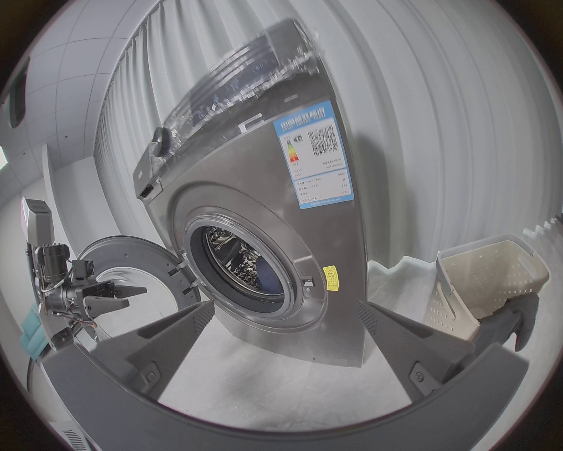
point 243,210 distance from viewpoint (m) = 0.24
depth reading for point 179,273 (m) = 0.40
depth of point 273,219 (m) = 0.22
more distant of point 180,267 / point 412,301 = point 412,301
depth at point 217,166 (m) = 0.21
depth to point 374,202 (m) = 0.64
